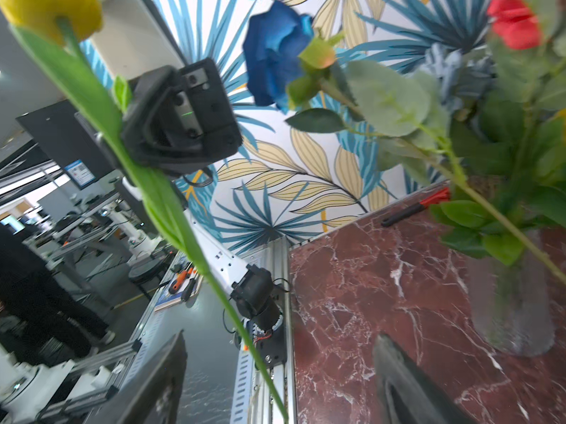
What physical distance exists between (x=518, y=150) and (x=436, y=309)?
11.67 inches

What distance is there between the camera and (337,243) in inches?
27.18

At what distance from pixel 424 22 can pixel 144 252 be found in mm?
1484

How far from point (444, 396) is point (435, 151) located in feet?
0.419

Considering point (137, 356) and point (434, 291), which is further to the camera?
point (137, 356)

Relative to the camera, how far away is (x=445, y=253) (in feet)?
1.658

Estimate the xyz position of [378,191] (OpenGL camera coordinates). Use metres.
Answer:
(0.303, 0.062, -0.771)

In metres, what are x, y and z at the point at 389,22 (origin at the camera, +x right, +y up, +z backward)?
(0.254, 0.425, -0.573)

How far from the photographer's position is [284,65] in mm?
150

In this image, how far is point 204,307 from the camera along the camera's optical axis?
74.6cm

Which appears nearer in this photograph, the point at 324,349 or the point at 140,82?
the point at 140,82

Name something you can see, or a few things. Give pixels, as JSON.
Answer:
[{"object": "clear vase", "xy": [510, 305]}]

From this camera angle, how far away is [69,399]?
667 millimetres

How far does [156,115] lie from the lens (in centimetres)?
13.2

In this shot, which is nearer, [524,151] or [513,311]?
[524,151]

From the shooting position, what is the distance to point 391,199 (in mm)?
786

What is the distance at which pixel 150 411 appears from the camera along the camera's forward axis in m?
0.072

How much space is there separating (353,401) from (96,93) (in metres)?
0.475
